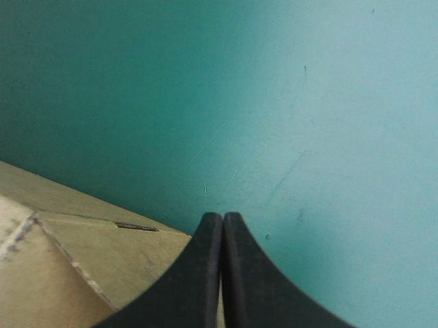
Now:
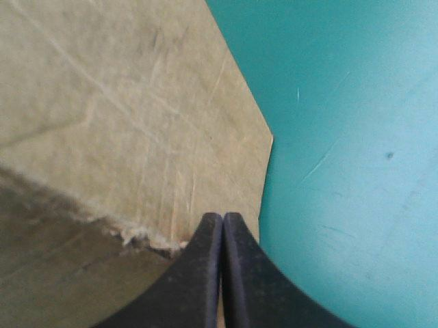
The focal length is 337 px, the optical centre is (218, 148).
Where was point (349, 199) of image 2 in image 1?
hidden
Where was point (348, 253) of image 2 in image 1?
hidden
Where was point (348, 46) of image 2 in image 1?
[227, 154]
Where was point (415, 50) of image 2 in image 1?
[269, 160]
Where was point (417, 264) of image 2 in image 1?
hidden
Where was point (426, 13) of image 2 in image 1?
[274, 130]
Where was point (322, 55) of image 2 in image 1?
[211, 161]
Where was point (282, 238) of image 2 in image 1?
hidden
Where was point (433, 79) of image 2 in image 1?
[281, 183]
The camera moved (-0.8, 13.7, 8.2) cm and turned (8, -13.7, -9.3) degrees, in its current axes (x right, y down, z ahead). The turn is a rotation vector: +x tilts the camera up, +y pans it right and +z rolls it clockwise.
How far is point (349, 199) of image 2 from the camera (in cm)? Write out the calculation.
In image 1: hidden, so can't triangulate
Depth ≈ 20.5 cm
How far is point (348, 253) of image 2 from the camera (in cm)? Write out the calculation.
In image 1: hidden, so can't triangulate
Depth ≈ 19.3 cm
